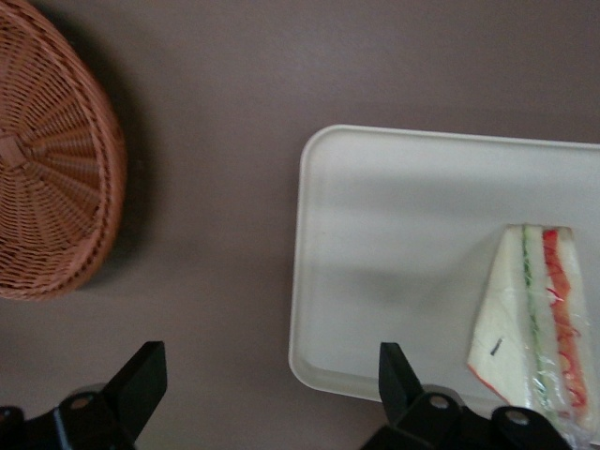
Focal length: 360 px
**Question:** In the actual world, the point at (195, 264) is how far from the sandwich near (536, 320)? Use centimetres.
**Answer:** Approx. 30.6cm

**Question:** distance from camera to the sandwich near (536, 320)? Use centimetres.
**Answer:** Approx. 26.9cm

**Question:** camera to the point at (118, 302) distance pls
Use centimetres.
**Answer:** Approx. 41.1cm

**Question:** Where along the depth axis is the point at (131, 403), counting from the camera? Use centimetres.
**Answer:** Approx. 11.8cm

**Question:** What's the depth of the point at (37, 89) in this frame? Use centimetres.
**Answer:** Approx. 33.7cm

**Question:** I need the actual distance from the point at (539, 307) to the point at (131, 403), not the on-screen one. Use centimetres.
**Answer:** Approx. 28.0cm

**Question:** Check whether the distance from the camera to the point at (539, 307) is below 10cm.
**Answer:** No

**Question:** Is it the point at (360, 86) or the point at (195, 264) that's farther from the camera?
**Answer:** The point at (195, 264)

